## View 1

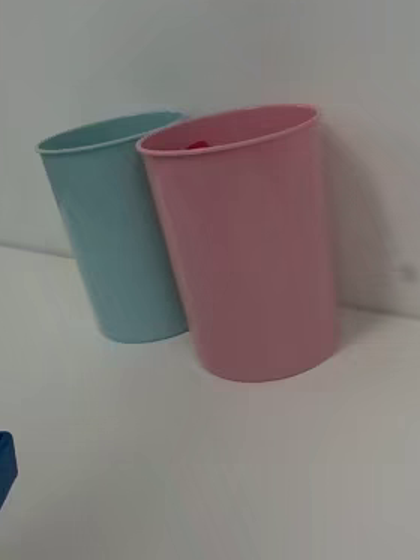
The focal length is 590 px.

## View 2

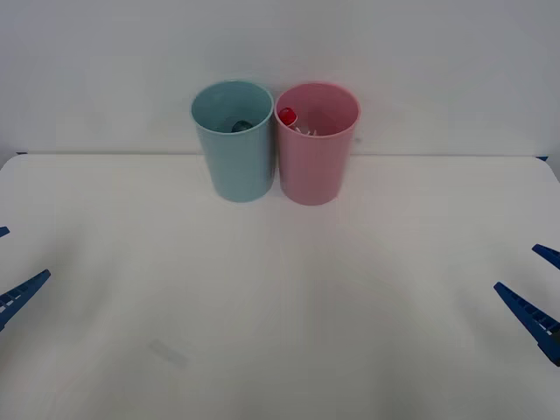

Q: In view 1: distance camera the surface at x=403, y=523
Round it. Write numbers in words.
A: fifteen inches
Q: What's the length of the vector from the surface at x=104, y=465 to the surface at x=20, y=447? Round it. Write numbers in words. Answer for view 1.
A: four inches
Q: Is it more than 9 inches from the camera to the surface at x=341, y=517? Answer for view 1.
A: yes
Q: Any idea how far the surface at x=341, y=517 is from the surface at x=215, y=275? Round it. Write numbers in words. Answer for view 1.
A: eight inches
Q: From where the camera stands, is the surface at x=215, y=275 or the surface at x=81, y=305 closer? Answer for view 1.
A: the surface at x=215, y=275
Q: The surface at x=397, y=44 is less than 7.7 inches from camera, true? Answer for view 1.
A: no
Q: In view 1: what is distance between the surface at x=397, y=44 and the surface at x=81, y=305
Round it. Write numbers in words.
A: nineteen inches
